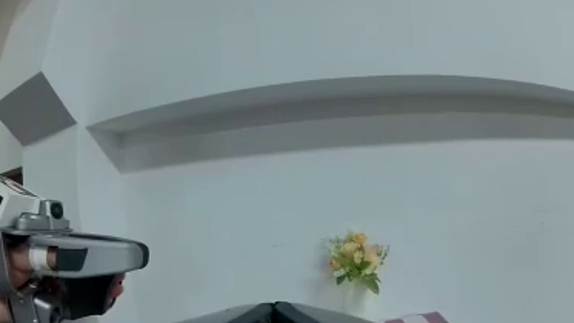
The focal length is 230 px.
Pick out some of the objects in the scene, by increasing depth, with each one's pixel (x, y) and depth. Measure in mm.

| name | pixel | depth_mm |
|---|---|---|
| yellow flower bouquet | [353, 259] | 548 |
| white vase | [357, 300] | 597 |

